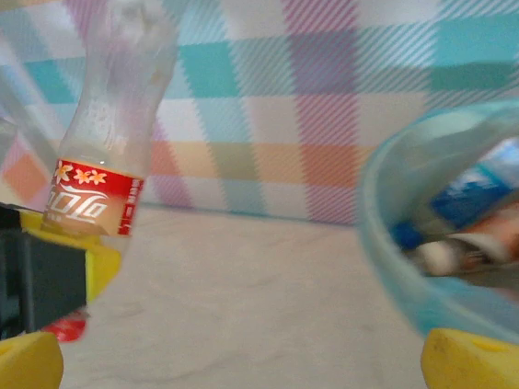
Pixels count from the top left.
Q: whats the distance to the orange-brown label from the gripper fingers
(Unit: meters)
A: 0.178 metres
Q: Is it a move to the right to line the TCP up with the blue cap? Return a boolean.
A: true
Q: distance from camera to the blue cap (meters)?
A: 0.400 metres
